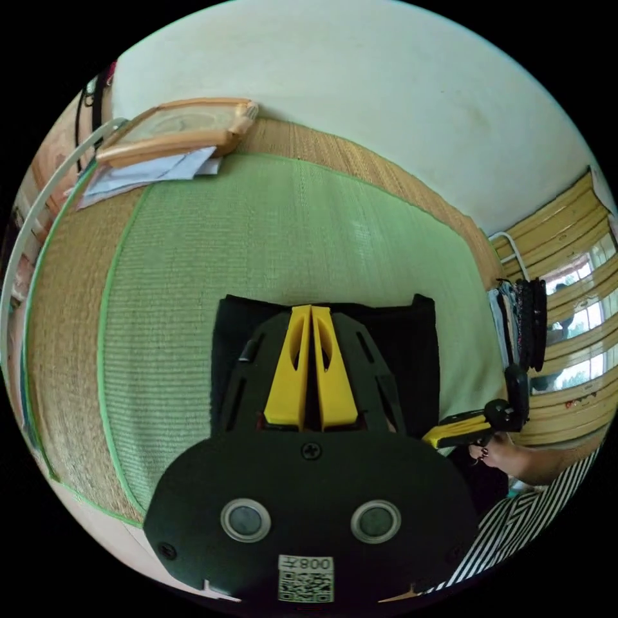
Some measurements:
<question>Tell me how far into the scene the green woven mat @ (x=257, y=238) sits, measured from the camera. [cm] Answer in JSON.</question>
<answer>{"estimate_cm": 28.9}</answer>
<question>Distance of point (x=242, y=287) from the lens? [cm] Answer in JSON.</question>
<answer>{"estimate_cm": 25.7}</answer>
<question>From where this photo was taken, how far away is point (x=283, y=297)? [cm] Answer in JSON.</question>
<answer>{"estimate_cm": 27.4}</answer>
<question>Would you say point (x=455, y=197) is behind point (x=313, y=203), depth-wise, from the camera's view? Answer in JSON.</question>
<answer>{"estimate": true}</answer>
